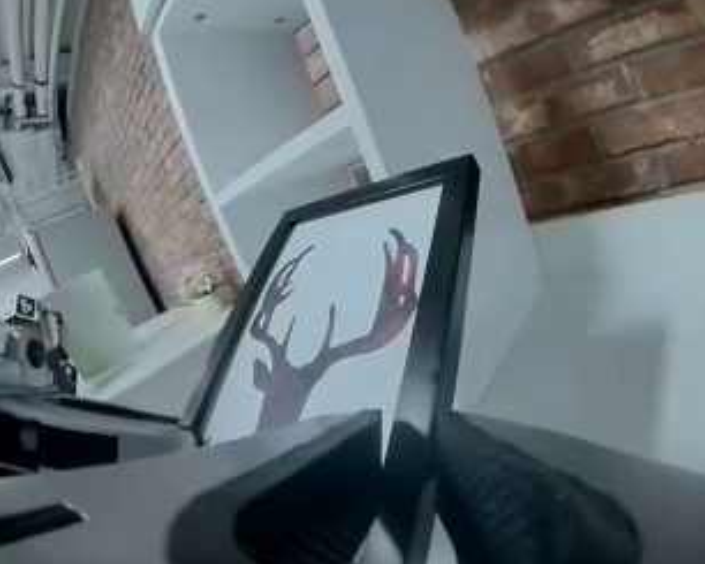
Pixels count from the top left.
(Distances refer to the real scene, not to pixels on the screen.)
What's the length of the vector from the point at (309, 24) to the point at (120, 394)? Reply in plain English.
The 3D distance between the point at (309, 24) and the point at (120, 394) comes to 0.949 m.
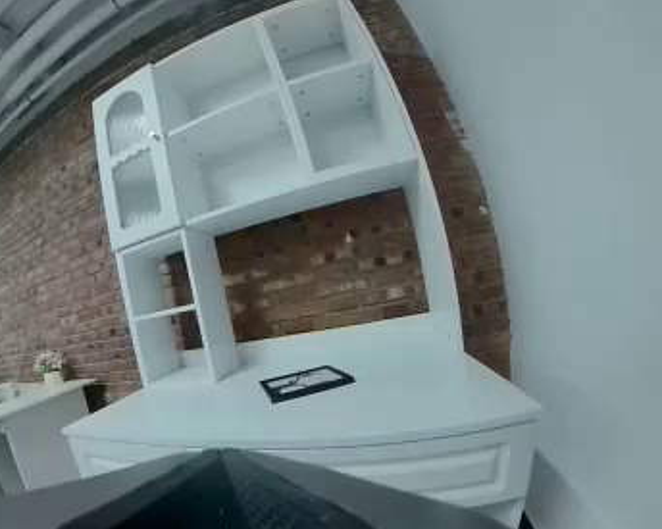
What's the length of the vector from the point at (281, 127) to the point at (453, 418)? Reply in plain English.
The 3D distance between the point at (281, 127) and the point at (453, 418) comes to 1.017 m.
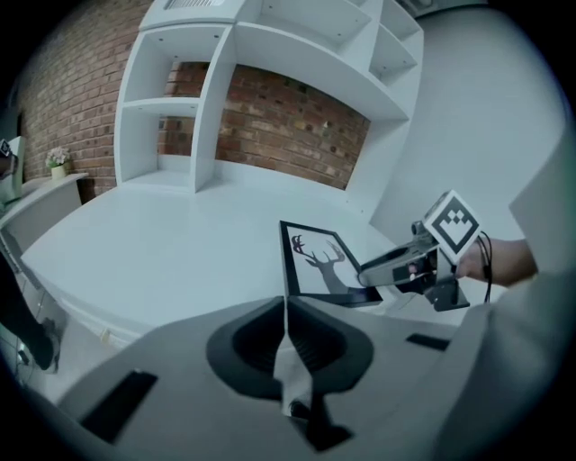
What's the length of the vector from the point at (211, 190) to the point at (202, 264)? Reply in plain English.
The 3D distance between the point at (211, 190) and the point at (202, 264) comes to 0.317 m.
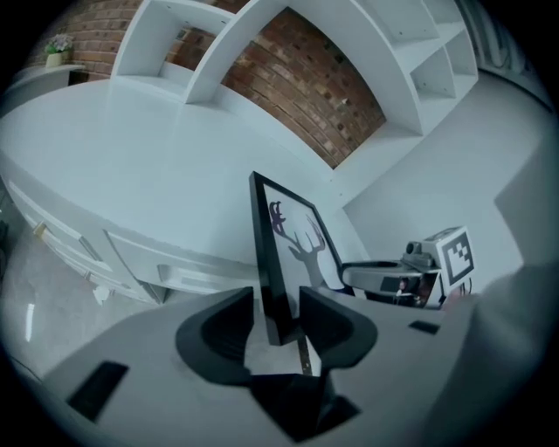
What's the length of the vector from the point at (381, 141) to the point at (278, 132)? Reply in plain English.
The 3D distance between the point at (381, 141) and the point at (278, 132) comes to 0.507 m.
